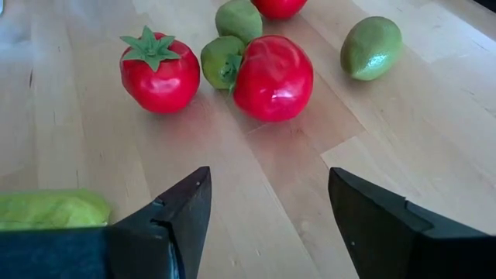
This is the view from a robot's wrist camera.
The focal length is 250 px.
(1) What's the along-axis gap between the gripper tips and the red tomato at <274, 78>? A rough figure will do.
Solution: 93 millimetres
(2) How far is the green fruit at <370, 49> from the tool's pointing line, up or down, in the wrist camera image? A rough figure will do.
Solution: 52 millimetres up
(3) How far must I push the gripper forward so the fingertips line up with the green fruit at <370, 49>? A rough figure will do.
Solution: 130 millimetres
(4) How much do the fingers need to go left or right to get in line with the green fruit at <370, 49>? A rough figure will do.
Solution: 92 millimetres right
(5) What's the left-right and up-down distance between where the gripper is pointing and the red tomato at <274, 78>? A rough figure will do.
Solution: 9 millimetres right, 33 millimetres up
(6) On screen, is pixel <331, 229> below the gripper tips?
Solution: yes
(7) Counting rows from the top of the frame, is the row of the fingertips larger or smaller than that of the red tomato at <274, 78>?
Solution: larger
